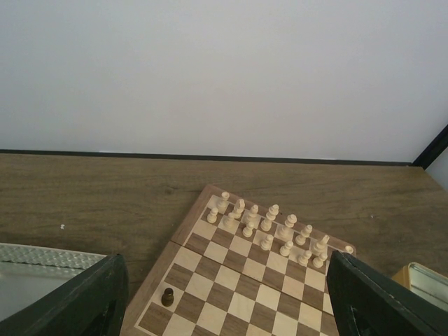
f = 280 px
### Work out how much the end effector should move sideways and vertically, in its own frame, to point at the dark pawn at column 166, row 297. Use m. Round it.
It's 0.07 metres to the left and 0.21 metres down in the gripper's frame.

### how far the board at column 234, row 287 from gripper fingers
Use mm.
The gap is 309 millimetres.

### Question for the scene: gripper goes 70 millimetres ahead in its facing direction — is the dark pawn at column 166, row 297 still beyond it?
yes

